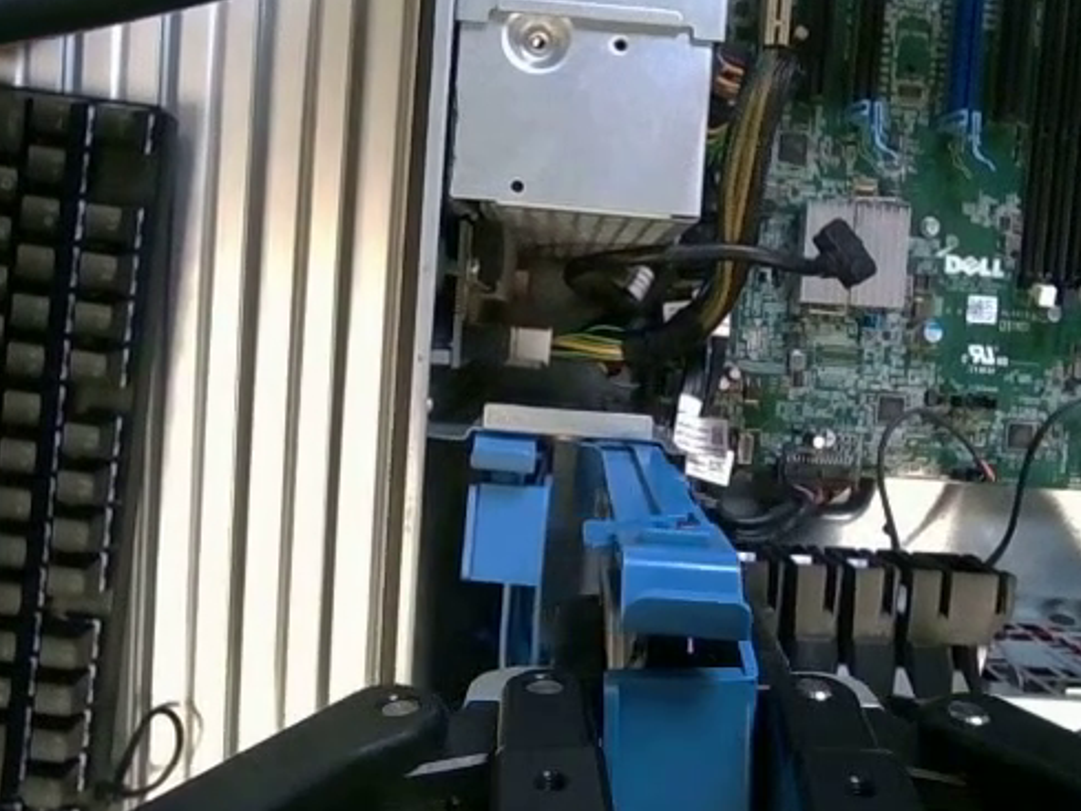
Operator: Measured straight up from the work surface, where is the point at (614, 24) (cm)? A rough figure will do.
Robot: It's 17 cm up.
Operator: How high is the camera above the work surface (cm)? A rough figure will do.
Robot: It's 38 cm up.
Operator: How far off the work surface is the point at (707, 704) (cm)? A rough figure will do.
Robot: It's 27 cm up.
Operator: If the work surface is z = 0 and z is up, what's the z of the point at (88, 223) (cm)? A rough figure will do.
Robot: It's 4 cm up.
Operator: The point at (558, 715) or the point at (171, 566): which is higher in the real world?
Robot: The point at (558, 715) is higher.
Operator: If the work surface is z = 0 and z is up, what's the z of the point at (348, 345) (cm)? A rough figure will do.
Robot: It's 0 cm up.
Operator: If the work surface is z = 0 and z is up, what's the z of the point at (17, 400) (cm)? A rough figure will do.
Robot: Its height is 4 cm.
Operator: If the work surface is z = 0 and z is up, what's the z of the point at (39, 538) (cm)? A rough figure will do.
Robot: It's 3 cm up.
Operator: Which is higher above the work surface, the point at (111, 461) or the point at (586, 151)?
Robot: The point at (586, 151) is higher.
